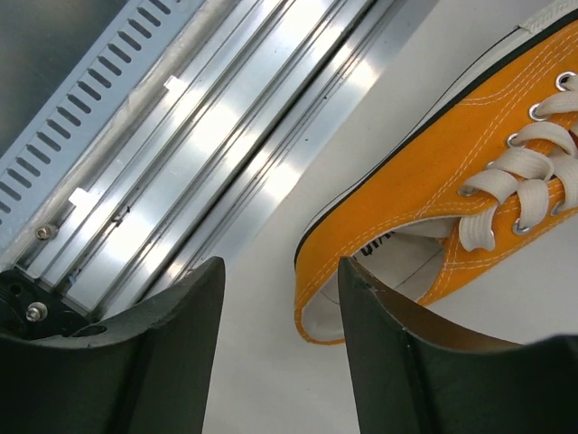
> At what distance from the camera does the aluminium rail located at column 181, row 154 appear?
about 25.1cm
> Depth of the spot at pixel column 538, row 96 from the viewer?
about 15.9cm
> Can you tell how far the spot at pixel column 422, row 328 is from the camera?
about 7.7cm
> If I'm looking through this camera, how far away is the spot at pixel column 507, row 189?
about 14.9cm
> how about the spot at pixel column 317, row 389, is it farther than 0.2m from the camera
yep
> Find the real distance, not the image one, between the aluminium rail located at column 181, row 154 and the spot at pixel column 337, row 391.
about 21.0cm
